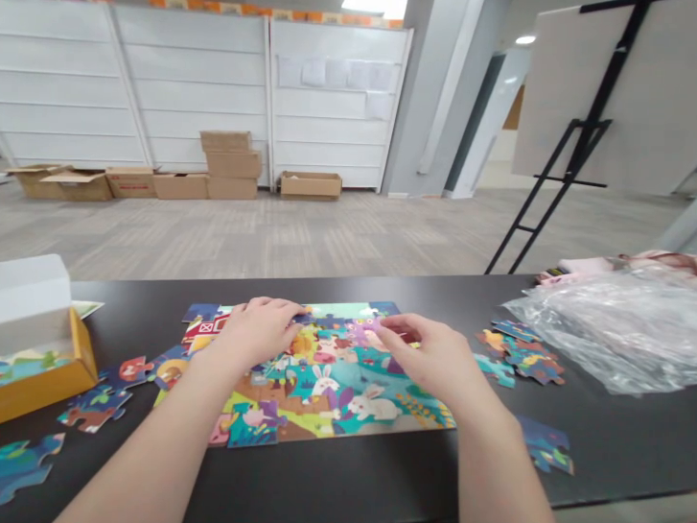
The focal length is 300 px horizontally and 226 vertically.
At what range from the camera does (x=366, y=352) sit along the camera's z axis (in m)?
0.39

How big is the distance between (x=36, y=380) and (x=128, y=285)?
138.9cm

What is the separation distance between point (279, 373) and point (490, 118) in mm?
3446

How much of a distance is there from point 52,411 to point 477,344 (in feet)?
1.64

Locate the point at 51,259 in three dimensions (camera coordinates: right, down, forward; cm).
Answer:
(-46.1, -0.4, 41.1)

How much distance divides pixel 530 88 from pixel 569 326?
1.04 metres

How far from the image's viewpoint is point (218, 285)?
1.44 meters

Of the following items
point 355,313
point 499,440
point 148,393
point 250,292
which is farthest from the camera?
point 250,292

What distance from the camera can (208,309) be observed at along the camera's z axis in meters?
0.43

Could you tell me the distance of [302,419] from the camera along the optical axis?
0.30m

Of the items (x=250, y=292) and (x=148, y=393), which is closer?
(x=148, y=393)

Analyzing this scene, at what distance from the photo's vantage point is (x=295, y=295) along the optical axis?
1612 millimetres

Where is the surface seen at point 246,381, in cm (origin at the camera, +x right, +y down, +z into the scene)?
(-11.4, 17.5, 32.7)

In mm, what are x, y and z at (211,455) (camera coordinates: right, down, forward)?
(-124, 230, 266)

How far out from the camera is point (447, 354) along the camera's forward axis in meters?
0.28

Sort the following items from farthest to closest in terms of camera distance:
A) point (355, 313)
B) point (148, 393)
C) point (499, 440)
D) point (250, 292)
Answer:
point (250, 292)
point (355, 313)
point (148, 393)
point (499, 440)

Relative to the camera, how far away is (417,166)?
2.94 meters

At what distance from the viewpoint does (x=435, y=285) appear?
151.6 cm

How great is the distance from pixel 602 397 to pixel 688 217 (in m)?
0.96

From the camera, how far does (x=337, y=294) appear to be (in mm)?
1620

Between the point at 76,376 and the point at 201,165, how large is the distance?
8.998 ft

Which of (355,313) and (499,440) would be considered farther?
(355,313)
